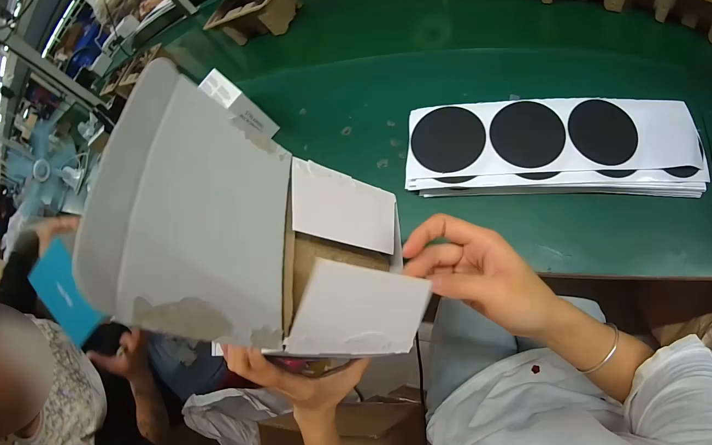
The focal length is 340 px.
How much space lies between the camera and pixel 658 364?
19.5 cm

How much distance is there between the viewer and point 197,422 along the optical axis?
2.223ft

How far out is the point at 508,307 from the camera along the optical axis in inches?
7.92

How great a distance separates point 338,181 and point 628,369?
33.5 cm

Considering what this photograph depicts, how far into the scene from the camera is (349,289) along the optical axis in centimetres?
20.3

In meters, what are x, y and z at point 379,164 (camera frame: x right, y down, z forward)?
(0.031, -0.081, 0.464)

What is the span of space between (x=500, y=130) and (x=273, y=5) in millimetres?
574

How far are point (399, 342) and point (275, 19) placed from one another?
705mm

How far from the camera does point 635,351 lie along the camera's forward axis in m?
0.223

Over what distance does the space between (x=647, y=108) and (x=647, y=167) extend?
90mm

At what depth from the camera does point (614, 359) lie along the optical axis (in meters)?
0.229

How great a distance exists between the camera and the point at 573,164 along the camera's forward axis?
0.324 meters

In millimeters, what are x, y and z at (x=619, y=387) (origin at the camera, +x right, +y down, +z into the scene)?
(260, 176, 233)

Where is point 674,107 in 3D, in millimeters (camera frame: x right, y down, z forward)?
(413, -157, 272)

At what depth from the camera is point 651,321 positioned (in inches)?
24.32

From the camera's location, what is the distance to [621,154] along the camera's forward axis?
0.298 metres
